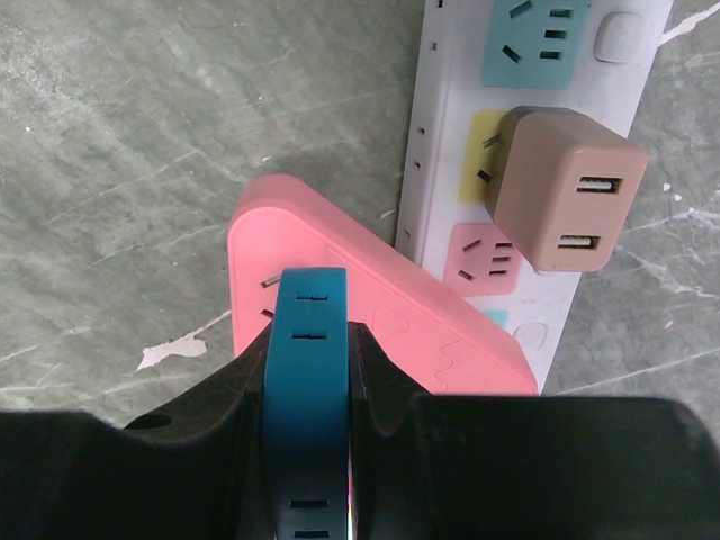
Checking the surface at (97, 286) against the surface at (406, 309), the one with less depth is the surface at (406, 309).
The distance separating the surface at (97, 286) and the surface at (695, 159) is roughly 11.0 in.
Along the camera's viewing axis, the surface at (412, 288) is 6.6 in out.
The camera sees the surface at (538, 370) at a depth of 9.5 in.
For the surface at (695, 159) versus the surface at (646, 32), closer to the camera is the surface at (646, 32).
